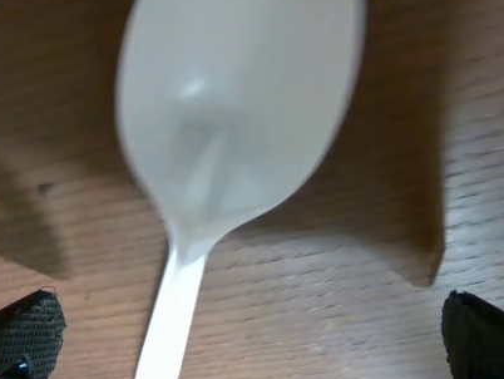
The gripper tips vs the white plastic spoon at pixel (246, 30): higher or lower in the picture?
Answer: Lower.
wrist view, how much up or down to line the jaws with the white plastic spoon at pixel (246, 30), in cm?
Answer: 6.2 cm up.
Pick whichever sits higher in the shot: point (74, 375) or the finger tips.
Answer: The finger tips.
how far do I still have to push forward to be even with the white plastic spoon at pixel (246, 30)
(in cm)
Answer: 0.8 cm.
